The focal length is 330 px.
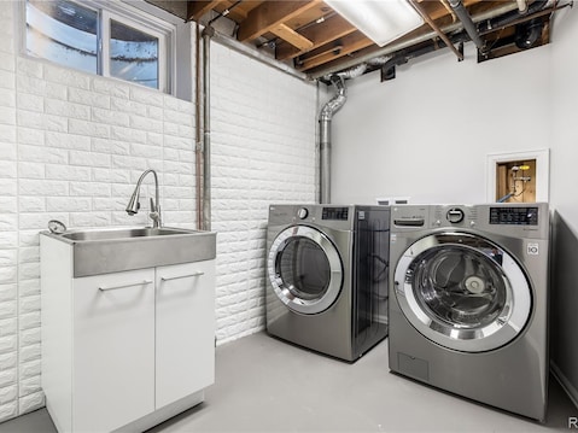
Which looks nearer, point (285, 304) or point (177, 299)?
point (177, 299)

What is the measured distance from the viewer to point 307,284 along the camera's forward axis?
2699 mm

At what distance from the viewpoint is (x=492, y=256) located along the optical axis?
1.85m

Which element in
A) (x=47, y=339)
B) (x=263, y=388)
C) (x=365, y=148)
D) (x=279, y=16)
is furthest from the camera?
(x=365, y=148)

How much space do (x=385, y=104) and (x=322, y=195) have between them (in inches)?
42.2

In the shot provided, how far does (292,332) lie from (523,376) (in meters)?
1.44

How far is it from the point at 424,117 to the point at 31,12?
2.99m

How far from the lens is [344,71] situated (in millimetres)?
3205

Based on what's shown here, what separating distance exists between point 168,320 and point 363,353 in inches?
62.9

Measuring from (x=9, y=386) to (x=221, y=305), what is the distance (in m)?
1.36

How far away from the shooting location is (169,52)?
2392mm

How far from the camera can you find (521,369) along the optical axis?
180 centimetres

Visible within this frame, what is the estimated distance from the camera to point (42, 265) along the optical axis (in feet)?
5.24

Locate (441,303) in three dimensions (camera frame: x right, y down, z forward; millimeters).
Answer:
(937, 543, 2139)

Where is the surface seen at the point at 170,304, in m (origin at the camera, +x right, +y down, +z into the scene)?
(-0.59, 0.44, 1.57)

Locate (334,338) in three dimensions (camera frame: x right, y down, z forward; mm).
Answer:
(319, 881, 2404)

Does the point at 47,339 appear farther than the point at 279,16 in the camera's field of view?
No

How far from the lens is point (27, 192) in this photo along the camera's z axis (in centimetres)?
160

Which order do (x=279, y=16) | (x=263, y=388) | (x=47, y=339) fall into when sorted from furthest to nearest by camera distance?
(x=279, y=16), (x=263, y=388), (x=47, y=339)

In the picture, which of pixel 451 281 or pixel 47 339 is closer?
pixel 47 339

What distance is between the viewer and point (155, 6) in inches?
85.4

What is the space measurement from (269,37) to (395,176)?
1708 millimetres

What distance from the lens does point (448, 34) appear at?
8.83 ft
